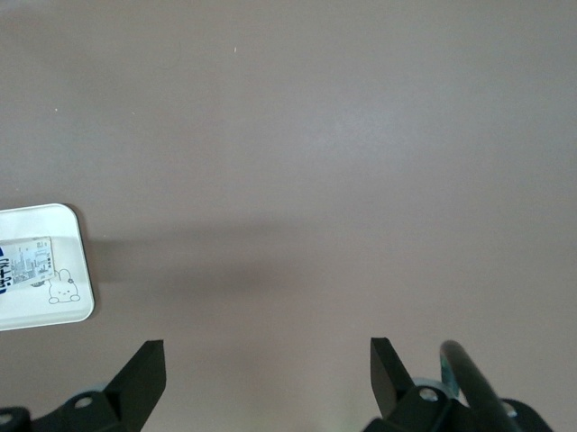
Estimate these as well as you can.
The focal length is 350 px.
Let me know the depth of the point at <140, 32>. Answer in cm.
58 centimetres

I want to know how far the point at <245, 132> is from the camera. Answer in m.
0.59 metres

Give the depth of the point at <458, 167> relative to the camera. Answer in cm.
59 centimetres

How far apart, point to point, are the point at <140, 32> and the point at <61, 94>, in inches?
7 inches

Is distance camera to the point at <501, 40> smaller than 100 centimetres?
yes

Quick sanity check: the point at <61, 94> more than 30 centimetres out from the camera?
yes

